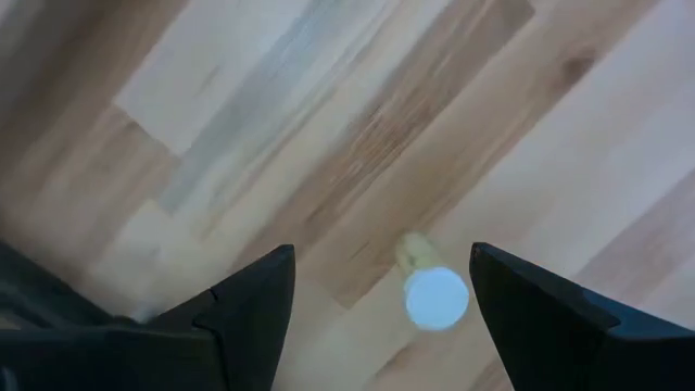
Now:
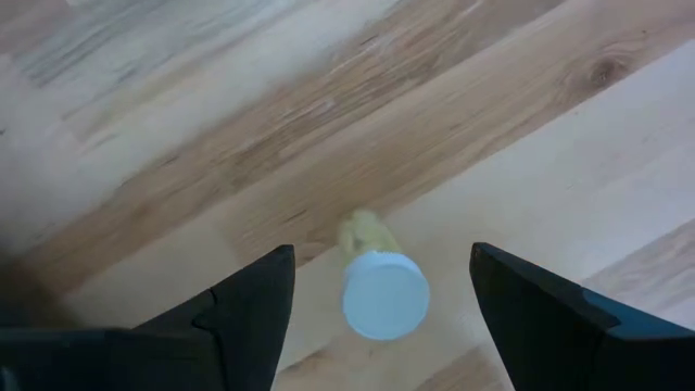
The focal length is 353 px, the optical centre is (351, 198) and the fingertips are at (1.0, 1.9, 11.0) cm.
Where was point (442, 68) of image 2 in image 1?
[437, 111]
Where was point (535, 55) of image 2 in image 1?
[510, 76]
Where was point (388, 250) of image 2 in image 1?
[433, 261]
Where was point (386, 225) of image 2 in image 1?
[428, 241]
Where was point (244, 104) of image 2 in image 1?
[302, 183]
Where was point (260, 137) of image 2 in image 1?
[318, 202]
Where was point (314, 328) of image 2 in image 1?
[396, 329]
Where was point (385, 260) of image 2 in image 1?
[432, 270]
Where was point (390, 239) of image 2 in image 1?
[434, 252]
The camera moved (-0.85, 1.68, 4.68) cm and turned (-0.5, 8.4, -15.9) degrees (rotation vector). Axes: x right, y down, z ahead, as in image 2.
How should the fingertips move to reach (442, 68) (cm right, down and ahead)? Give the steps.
In image 1: (437, 111)
Lens distortion: small
Without the rotation = (437, 111) rotated by (0.5, -8.4, 15.9) degrees = (405, 129)
Disparity in y = 129 − 68 = 61 px
Pixels from centre = 129 − 198 = -69 px
Depth = (focal length × move down − pixels from centre × move ahead) ÷ disparity = (353 × 1.68 − (-69) × 4.68) ÷ 61 = (593.04 − (-322.92)) ÷ 61 = 915.96 ÷ 61 = 15.0 cm
Right of the camera = (x − centre x) × depth ÷ focal length = (442 − 351) × 15.0 ÷ 353 = 3.9 cm
Down from the camera = (y − centre y) × depth ÷ focal length = (68 − 198) × 15.0 ÷ 353 = -5.5 cm
From the fingertips = (right, down, depth) − fingertips = (3.9, -5.5, 15.0) − (1.0, 1.9, 11.0) = (2.9, -7.4, 4.0) cm
Is that point where the fingertips would close? no
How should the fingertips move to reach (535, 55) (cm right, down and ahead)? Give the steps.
In image 1: (510, 76)
Lens distortion: small
Without the rotation = (510, 76) rotated by (0.5, -8.4, 15.9) degrees = (478, 118)
Disparity in y = 118 − 55 = 63 px
Pixels from centre = 118 − 198 = -80 px
Depth = (focal length × move down − pixels from centre × move ahead) ÷ disparity = (353 × 1.68 − (-80) × 4.68) ÷ 63 = (593.04 − (-374.4)) ÷ 63 = 967.44 ÷ 63 = 15.4 cm
Right of the camera ≈ 8.2 cm
Down from the camera ≈ -6.3 cm
From the fingertips = (right, down, depth) − fingertips = (8.2, -6.3, 15.4) − (1.0, 1.9, 11.0) = (7.2, -8.2, 4.4) cm
Is that point where the fingertips would close? no
